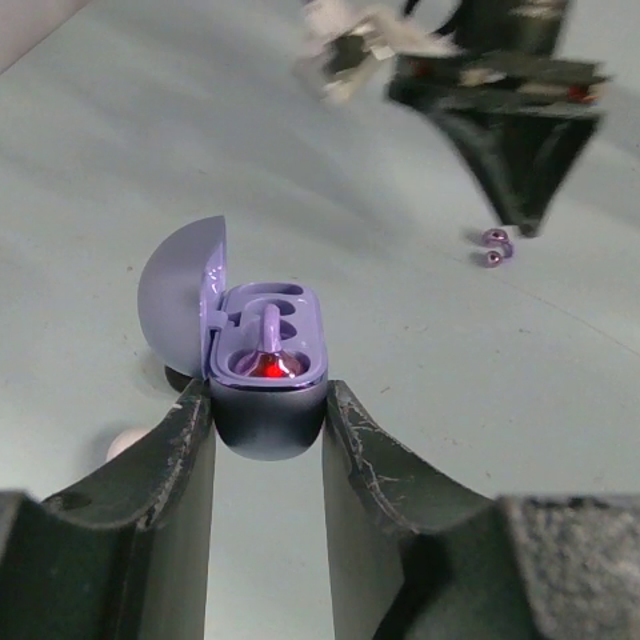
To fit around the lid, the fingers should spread 1.8 centimetres.
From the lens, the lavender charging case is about 12.4 centimetres away.
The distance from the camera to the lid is 12.6 centimetres.
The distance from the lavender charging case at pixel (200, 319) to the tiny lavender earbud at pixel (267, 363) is 1.7 centimetres.
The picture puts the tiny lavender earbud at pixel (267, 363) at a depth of 12.6 centimetres.
